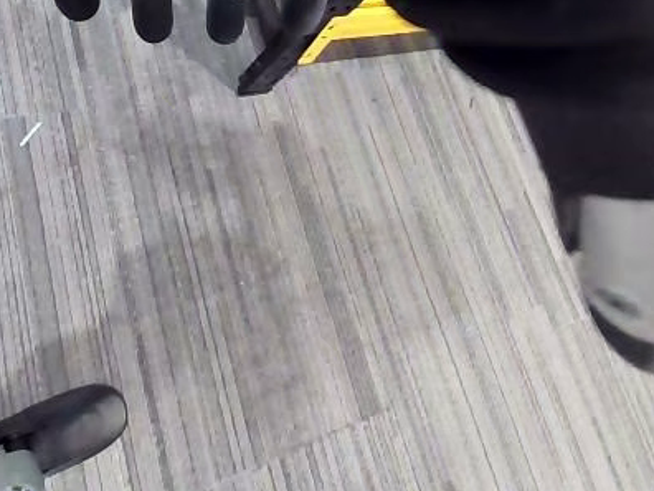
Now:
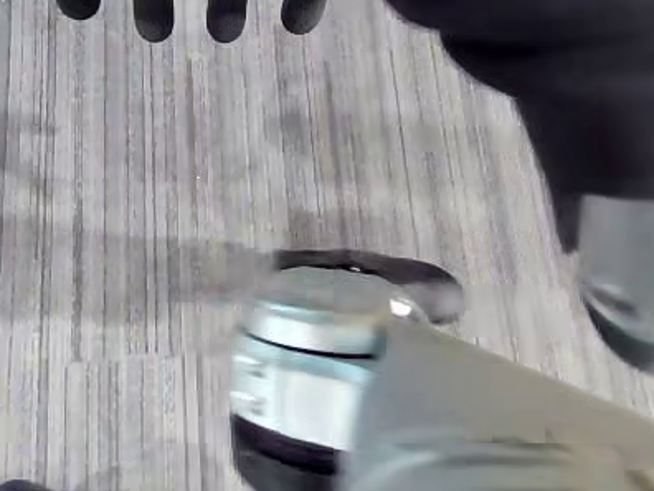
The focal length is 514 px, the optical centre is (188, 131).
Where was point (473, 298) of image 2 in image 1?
[482, 334]
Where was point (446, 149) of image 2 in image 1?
[432, 209]
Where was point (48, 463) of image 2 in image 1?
out of view
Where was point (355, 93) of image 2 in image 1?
[352, 174]
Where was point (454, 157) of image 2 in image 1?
[439, 215]
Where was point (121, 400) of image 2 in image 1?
out of view
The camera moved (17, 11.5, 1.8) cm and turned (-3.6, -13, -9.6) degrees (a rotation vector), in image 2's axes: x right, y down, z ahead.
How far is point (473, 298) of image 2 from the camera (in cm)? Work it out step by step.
Match in image 1: (482, 334)
Lens distortion: small
Without the rotation = (482, 334) rotated by (3.6, 13, 9.6) degrees = (606, 391)
Disparity in x = 606 − 473 = 133 px
Pixels from centre = 606 − 188 = 418 px
Depth = (focal length × move right − pixels from centre × move ahead) ÷ disparity = (514 × 17 − 418 × 1.8) ÷ 133 = (8738 − 752.4) ÷ 133 = 7985.6 ÷ 133 = 60.0 cm
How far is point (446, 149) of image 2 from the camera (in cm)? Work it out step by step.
Match in image 1: (432, 209)
Lens distortion: small
Without the rotation = (432, 209) rotated by (3.6, 13, 9.6) degrees = (574, 241)
Disparity in x = 574 − 446 = 128 px
Pixels from centre = 574 − 188 = 386 px
Depth = (focal length × move right − pixels from centre × move ahead) ÷ disparity = (514 × 17 − 386 × 1.8) ÷ 128 = (8738 − 694.8) ÷ 128 = 8043.2 ÷ 128 = 62.8 cm
